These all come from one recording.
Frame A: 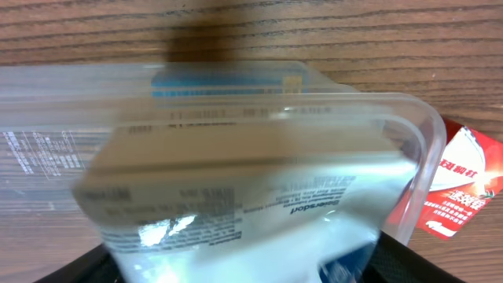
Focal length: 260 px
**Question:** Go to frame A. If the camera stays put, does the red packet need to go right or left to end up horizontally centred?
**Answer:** Left

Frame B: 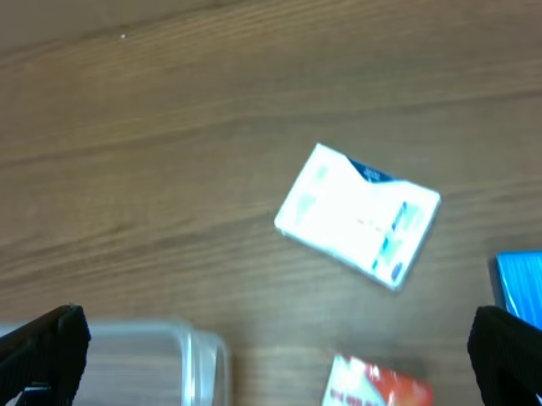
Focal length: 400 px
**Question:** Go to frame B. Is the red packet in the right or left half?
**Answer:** Right

